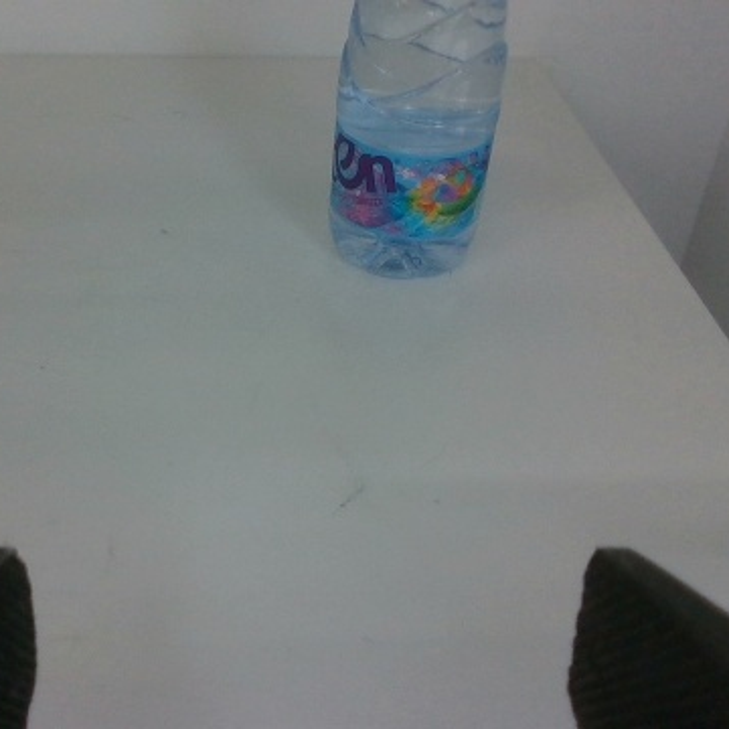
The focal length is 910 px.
Relative to the TCP, is the bottle near 426,51 off to the right?
yep
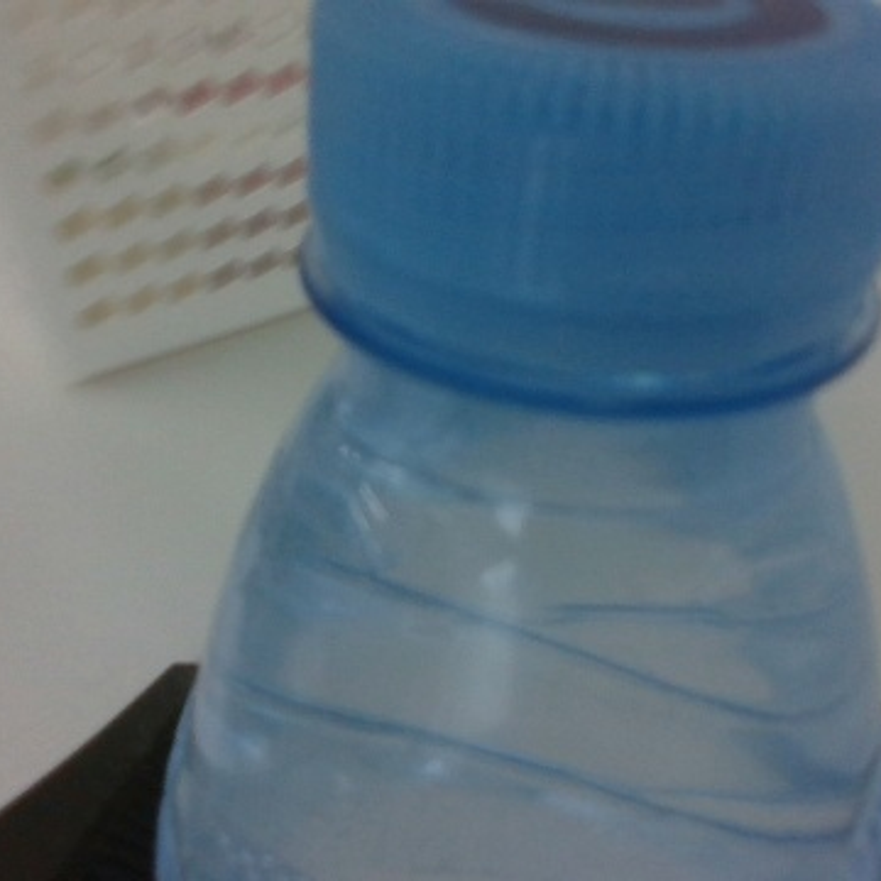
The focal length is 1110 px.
Relative to the TCP, is the blue cap near 605,167 off to the right?
yep
